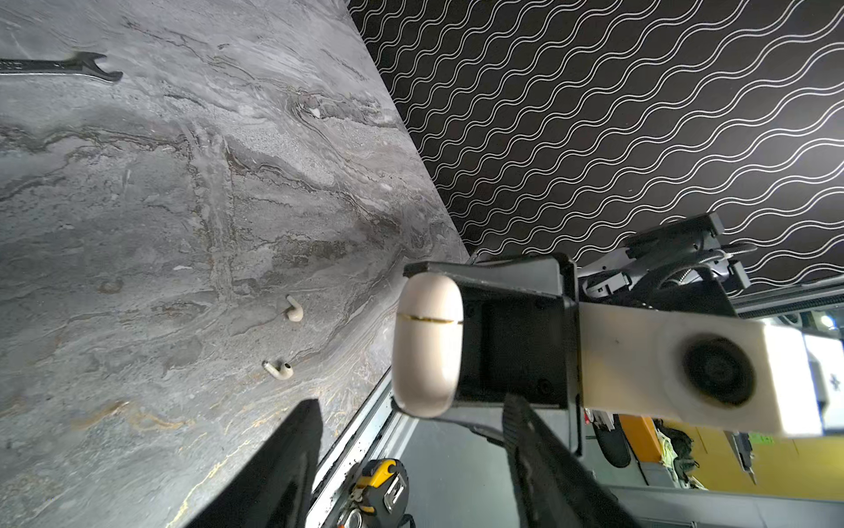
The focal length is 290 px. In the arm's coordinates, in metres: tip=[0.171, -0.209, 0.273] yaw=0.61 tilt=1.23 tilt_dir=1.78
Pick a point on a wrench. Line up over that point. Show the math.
Wrench: pixel (80, 64)
Where the gripper would land: (412, 417)
Gap right in the picture: about -0.183 m
Gap up in the picture: about 0.281 m
Picture right, in the arm's axes = (cos(yaw), sin(yaw)) = (cos(0.61), sin(0.61)) = (0.820, 0.573)
Picture up, in the arm's axes = (-sin(yaw), cos(yaw)) = (-0.573, 0.820)
Move = gap right * picture right + gap up * picture up = -0.183 * (0.820, 0.573) + 0.281 * (-0.573, 0.820) = (-0.311, 0.126) m
New position = tip + move = (0.171, -0.209) + (-0.311, 0.126) = (-0.140, -0.083) m
Length of the move = sqrt((-0.311)^2 + 0.126^2) = 0.336 m
Lined up before moving (within 0.02 m)? 0.336 >= 0.02, so no
